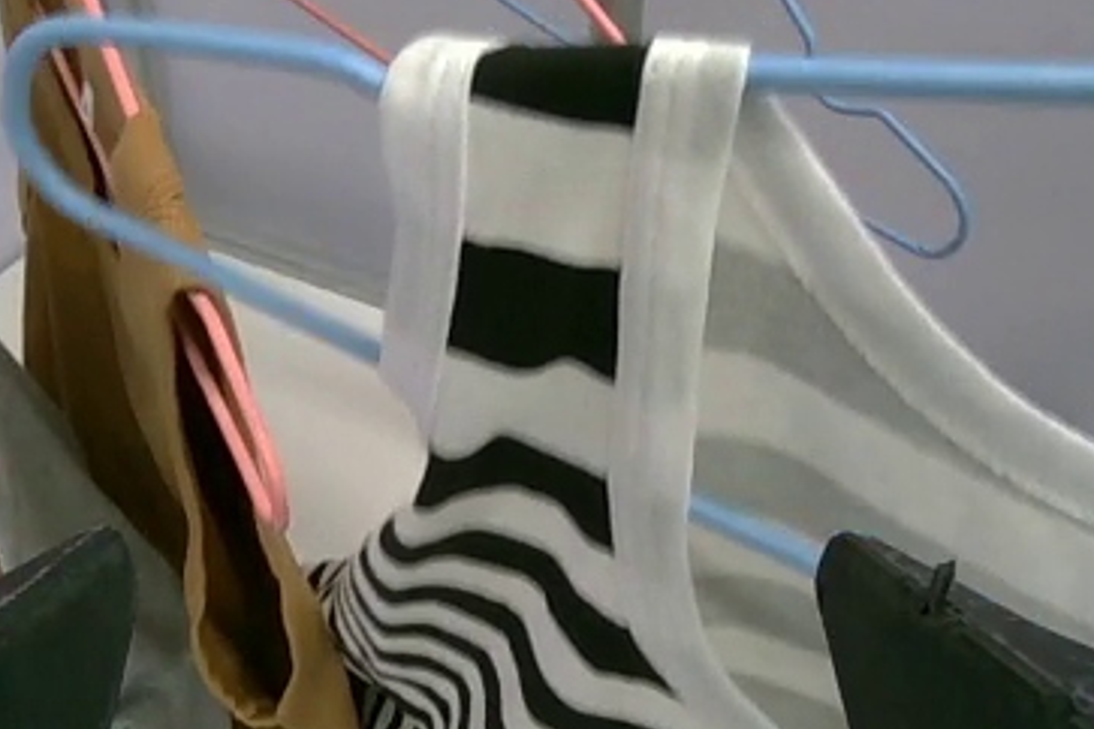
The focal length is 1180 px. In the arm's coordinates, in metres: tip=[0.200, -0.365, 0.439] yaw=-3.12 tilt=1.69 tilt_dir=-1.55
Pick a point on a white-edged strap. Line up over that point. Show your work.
White-edged strap: pixel (559, 290)
Spot straight below the gripper: below the picture
Error right in the picture ≈ 0.009 m
Error up in the picture ≈ 0.037 m
Picture right, in the arm's axes = (cos(yaw), sin(yaw)) = (cos(-3.12), sin(-3.12)) = (-1.000, -0.022)
Picture up, in the arm's axes = (-sin(yaw), cos(yaw)) = (0.022, -1.000)
Move = error right * picture right + error up * picture up = 0.009 * (-1.000, -0.022) + 0.037 * (0.022, -1.000) = (-0.008, -0.037) m
New position = tip + move = (0.200, -0.365) + (-0.008, -0.037) = (0.192, -0.402) m
Length of the move = sqrt((-0.008)^2 + (-0.037)^2) = 0.038 m
Lined up to begin with (within 0.02 m)? 0.038 >= 0.02, so no
